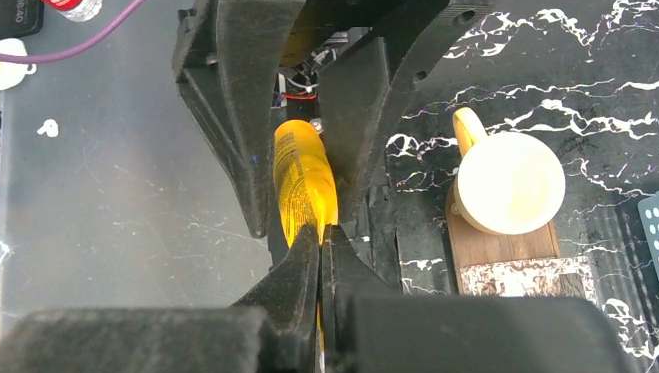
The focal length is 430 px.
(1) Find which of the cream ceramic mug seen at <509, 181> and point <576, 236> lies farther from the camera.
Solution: point <576, 236>
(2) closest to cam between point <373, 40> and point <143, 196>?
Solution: point <373, 40>
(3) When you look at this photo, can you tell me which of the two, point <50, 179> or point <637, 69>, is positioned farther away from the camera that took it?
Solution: point <50, 179>
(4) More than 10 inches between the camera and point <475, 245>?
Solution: yes
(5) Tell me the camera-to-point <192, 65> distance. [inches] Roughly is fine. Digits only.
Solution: 7
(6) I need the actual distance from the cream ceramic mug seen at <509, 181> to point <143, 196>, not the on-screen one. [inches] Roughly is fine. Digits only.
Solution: 17
